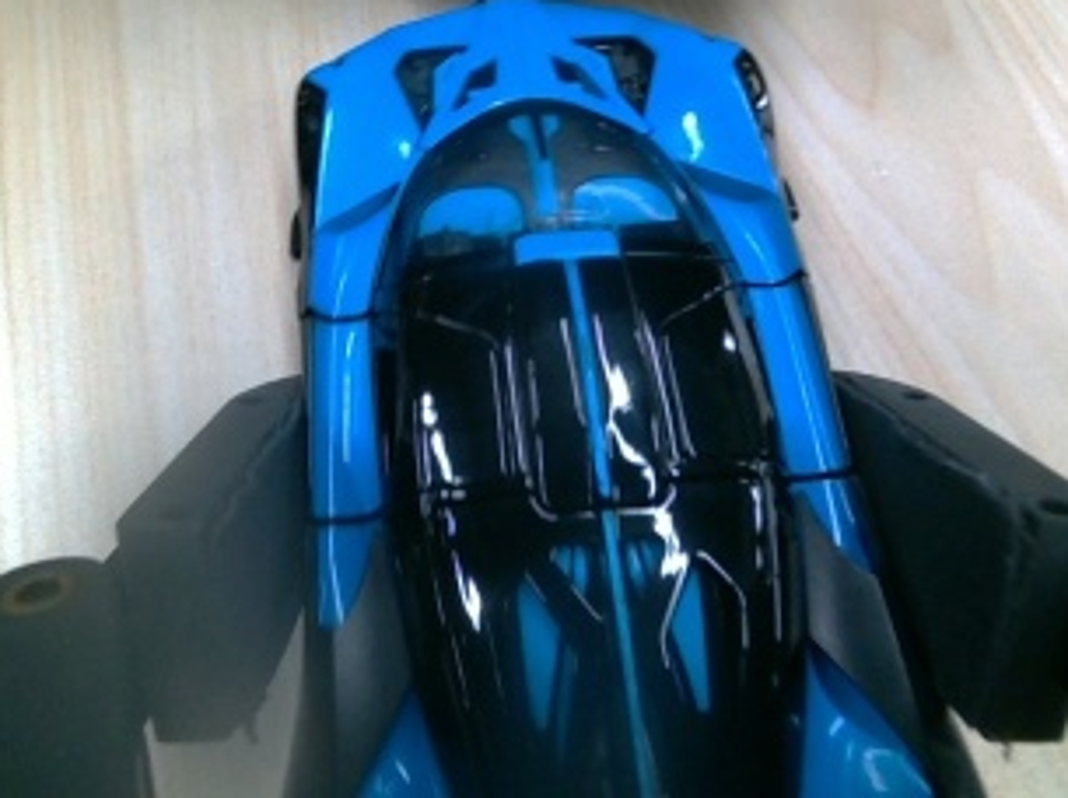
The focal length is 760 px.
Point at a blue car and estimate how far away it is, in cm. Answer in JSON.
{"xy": [583, 488], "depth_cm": 6.7}
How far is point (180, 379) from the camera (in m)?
0.115
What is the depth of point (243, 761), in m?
0.082
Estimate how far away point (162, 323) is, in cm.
11.9
